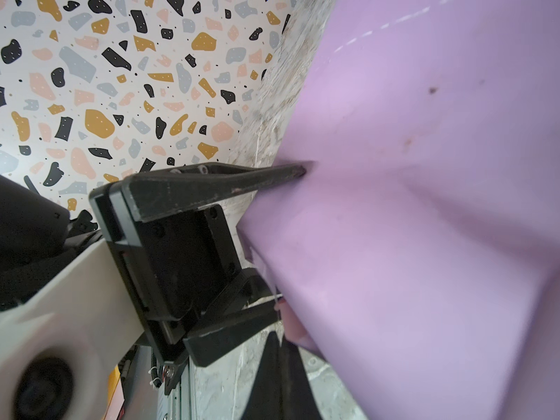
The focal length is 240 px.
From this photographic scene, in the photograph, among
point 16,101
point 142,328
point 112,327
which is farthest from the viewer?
point 16,101

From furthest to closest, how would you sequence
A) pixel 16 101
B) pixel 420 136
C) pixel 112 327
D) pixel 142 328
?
pixel 16 101
pixel 142 328
pixel 112 327
pixel 420 136

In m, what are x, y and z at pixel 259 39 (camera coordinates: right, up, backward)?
(-0.057, 0.441, -0.644)

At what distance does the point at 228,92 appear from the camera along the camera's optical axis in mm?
655

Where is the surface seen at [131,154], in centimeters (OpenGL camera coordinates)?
(-38.9, 13.7, -61.5)

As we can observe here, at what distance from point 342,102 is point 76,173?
724 mm

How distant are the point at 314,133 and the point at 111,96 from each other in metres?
0.663

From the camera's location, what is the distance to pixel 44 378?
0.219 ft

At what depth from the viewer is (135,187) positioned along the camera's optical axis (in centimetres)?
10.6

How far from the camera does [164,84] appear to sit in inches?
23.57

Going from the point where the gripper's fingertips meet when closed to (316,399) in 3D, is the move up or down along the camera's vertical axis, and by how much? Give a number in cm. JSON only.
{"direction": "down", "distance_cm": 6.4}

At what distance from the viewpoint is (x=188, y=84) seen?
61.7 cm

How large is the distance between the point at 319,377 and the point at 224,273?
0.090 metres

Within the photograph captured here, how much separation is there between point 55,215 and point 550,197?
0.219 meters

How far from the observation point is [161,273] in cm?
11.9

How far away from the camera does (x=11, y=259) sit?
0.130 m

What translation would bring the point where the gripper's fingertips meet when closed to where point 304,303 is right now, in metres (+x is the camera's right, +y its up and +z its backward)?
(0.008, 0.024, 0.026)

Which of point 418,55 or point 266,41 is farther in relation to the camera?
point 266,41

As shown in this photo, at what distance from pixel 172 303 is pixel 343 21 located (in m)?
0.151

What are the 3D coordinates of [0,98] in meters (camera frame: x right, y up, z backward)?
(-0.599, 0.225, -0.504)

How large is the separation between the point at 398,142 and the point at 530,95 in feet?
0.086

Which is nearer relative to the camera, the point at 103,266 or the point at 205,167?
the point at 103,266

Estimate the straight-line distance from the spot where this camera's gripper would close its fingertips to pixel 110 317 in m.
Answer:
0.079

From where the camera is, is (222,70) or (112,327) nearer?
(112,327)

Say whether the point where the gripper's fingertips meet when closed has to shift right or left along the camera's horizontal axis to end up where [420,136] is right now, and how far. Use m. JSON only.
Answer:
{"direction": "right", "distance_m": 0.037}

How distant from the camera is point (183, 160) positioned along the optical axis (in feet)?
2.172

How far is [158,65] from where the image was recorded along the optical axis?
1.914ft
